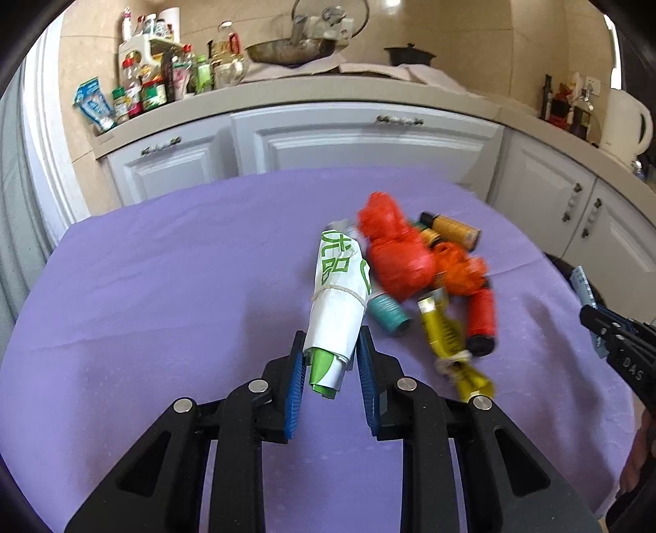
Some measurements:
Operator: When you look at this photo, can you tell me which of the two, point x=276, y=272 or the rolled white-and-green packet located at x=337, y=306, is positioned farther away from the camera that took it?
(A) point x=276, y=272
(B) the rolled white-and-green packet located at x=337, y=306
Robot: A
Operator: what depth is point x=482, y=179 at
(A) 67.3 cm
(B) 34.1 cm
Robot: A
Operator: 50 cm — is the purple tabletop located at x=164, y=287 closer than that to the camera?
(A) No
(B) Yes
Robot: B
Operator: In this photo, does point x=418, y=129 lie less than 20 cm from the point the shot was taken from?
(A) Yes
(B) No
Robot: B
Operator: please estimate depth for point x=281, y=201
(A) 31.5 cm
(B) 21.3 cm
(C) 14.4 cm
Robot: A
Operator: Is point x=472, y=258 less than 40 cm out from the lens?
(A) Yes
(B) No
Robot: A
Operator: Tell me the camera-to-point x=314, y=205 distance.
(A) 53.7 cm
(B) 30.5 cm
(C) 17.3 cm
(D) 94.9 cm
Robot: B
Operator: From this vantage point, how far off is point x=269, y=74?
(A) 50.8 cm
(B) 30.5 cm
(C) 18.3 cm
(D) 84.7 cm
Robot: A
